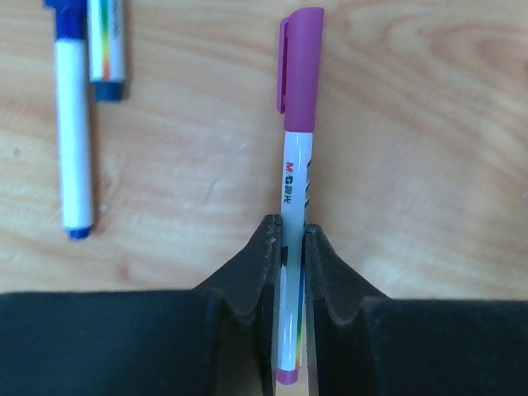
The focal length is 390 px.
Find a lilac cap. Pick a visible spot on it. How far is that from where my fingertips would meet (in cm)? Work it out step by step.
Where the fingertips would meet: pixel (294, 231), depth ≈ 14.9 cm
Lilac cap: pixel (302, 28), depth ≈ 12.7 cm
Ahead = object depth - fingertip depth = 12.7 - 14.9 = -2.2 cm
Right of the fingertips ≈ 0.3 cm
Down from the fingertips ≈ -6.9 cm
Straight-line distance = √(ahead² + right² + down²) = √((-2.2)² + 0.3² + (-6.9)²) = 7.2 cm
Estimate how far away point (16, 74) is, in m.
0.143
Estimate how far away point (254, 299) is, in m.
0.076
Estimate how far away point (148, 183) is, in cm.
15.0
